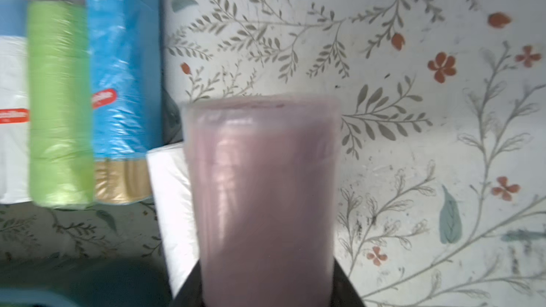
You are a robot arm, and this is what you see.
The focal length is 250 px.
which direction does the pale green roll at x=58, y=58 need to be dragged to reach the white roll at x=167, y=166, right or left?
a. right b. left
a
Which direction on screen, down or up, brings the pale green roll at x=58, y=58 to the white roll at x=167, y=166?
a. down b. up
a
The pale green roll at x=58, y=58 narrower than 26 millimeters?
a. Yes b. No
b
